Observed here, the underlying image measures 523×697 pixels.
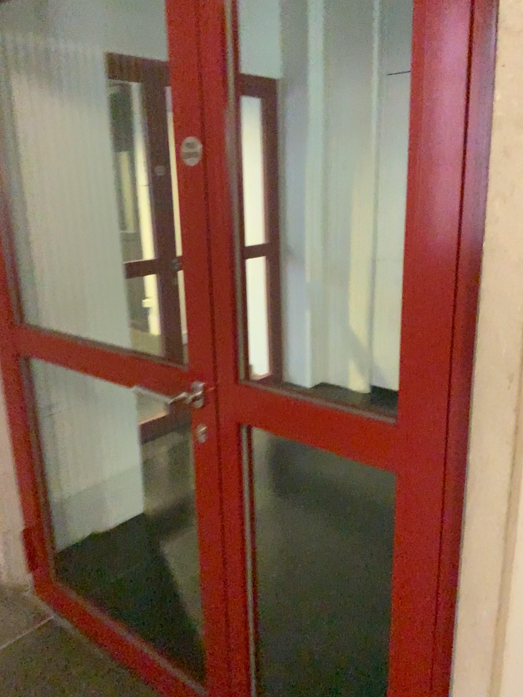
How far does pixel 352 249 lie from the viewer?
13.6 feet

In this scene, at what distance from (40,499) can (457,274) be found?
5.86ft

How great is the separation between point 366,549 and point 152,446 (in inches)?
46.8

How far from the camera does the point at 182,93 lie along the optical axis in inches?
47.6

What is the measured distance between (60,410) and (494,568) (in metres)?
1.99

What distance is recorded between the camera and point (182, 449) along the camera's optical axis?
10.7 ft

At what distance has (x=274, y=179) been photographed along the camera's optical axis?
164 inches

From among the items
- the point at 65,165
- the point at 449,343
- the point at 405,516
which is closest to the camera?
the point at 449,343

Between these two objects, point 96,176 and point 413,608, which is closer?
point 413,608

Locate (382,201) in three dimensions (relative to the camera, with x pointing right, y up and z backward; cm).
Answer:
(81, 97, -392)

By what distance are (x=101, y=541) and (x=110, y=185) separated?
1558mm

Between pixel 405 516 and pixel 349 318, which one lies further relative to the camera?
pixel 349 318

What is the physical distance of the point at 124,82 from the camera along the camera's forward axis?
2648mm

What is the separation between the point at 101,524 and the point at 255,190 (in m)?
2.53

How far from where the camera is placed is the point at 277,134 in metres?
4.09

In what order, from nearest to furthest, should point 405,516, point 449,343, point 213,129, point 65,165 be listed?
1. point 449,343
2. point 405,516
3. point 213,129
4. point 65,165

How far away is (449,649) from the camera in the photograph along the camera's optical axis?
3.43ft

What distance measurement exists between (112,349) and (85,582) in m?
1.22

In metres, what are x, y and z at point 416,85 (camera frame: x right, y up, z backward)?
(0.23, 0.40, -0.89)

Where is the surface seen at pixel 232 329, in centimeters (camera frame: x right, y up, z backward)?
(-6, 4, -128)

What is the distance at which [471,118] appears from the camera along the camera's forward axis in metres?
0.87

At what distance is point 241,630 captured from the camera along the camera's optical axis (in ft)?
5.19

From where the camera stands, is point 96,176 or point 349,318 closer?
point 96,176
